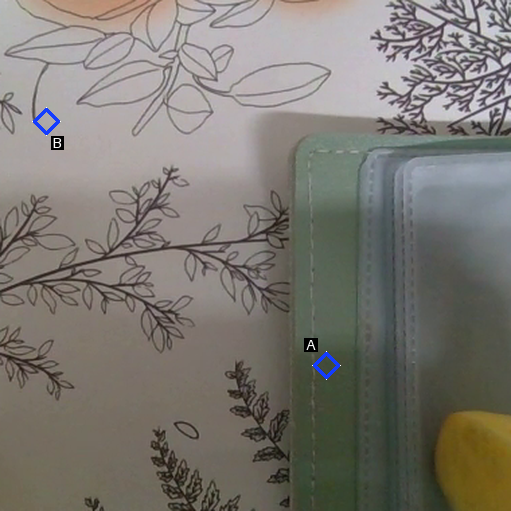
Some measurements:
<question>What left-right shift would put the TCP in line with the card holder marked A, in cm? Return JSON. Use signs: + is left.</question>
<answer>{"left_cm": -2.0}</answer>
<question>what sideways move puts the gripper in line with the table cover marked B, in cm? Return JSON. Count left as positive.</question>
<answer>{"left_cm": 3.4}</answer>
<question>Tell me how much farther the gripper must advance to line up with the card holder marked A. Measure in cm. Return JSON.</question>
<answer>{"result_cm": 1.1}</answer>
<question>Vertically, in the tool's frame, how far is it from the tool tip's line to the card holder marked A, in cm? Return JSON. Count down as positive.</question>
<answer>{"down_cm": -0.7}</answer>
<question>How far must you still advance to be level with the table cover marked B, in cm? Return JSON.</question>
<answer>{"result_cm": 3.4}</answer>
